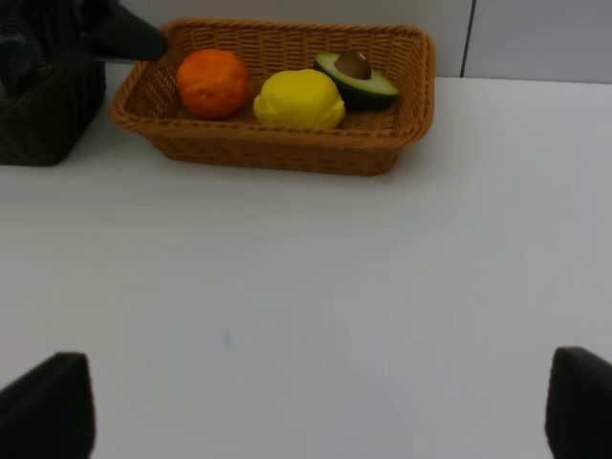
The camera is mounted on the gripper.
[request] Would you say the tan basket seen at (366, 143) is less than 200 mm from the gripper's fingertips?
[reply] No.
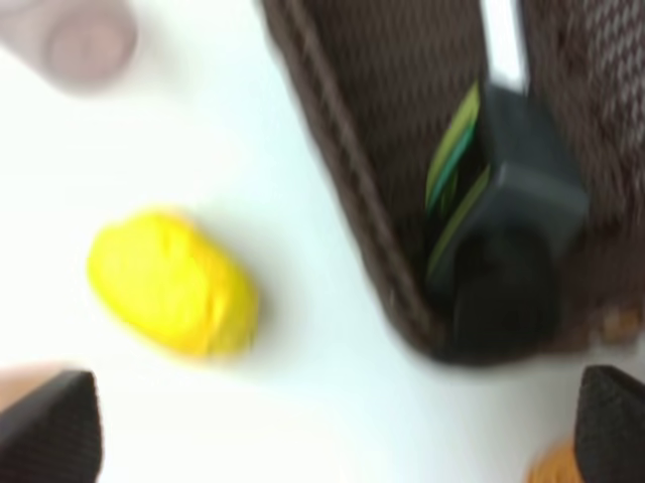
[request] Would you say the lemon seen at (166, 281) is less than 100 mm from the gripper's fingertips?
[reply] No.
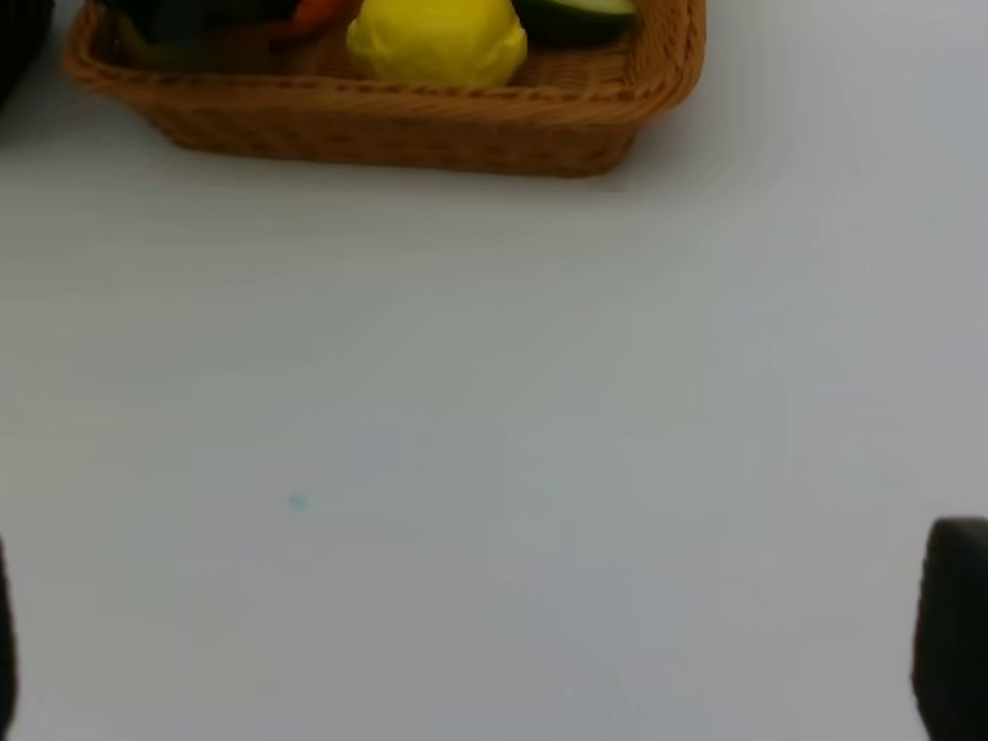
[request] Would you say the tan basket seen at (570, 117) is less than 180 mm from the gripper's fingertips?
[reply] No.
